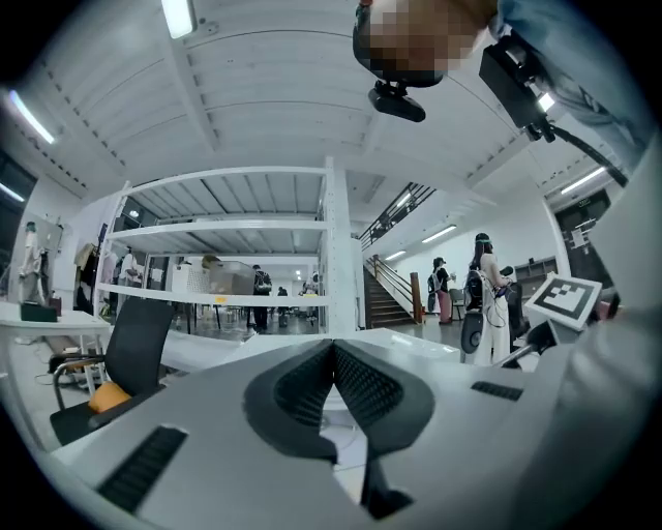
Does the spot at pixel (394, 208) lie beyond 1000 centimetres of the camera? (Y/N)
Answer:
N
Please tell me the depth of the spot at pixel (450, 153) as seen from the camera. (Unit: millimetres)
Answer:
1605 millimetres
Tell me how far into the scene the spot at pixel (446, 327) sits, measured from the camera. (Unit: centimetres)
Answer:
254.1 centimetres
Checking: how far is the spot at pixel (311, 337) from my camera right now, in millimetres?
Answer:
415 millimetres
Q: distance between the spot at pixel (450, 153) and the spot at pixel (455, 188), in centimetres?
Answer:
62.4 centimetres
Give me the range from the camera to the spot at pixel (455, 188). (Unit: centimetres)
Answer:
200.2 centimetres
